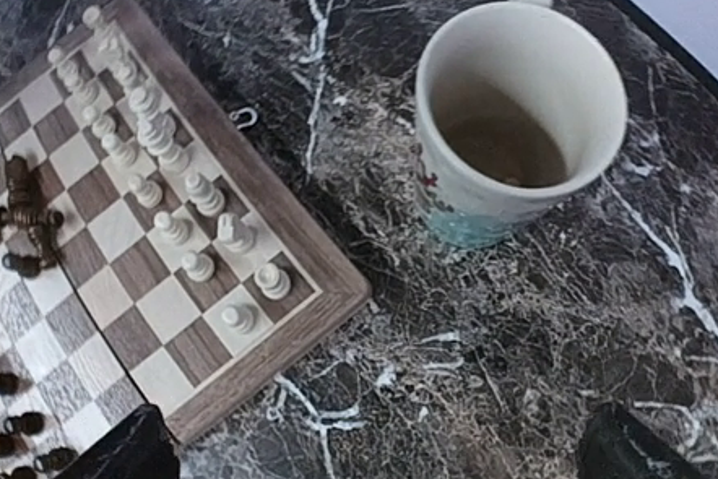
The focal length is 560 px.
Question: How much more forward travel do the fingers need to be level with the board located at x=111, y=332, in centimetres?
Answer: 15.7 centimetres.

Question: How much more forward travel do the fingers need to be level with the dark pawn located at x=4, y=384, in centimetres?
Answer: 12.0 centimetres.

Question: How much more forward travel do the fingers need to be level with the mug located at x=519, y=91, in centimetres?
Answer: 21.2 centimetres.

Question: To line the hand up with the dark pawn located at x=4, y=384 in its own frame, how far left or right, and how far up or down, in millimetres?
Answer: Left 227 millimetres and down 152 millimetres.

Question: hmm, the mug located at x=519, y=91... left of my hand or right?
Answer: Right.

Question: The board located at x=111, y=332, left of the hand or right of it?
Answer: Left.

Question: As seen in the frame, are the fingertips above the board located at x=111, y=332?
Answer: No.

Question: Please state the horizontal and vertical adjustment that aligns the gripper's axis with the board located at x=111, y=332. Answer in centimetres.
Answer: Left 15.7 centimetres and down 13.1 centimetres.

